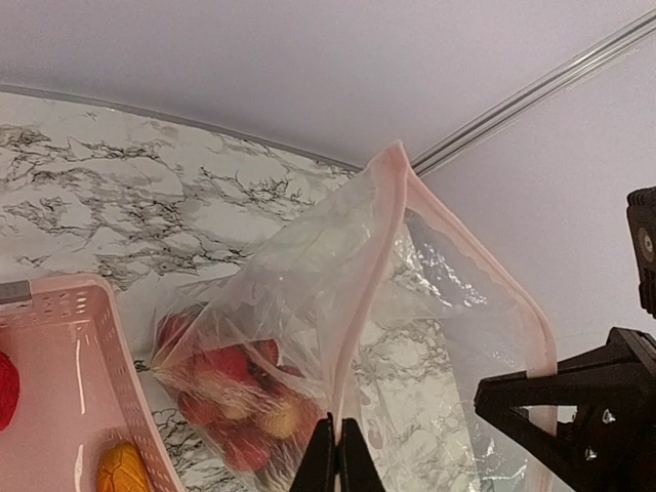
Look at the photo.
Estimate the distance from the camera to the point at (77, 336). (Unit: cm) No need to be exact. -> About 25 centimeters.
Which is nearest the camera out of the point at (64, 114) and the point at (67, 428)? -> The point at (67, 428).
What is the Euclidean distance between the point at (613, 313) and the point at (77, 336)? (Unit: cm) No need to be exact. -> About 75 centimeters.
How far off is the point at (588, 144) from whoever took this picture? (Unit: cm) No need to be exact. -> About 51 centimeters.
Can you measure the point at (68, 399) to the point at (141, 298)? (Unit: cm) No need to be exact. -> About 13 centimeters.
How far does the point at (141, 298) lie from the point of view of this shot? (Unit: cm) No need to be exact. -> About 31 centimeters.
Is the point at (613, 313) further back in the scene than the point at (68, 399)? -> Yes.
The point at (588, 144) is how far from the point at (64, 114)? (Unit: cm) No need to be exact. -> About 83 centimeters.
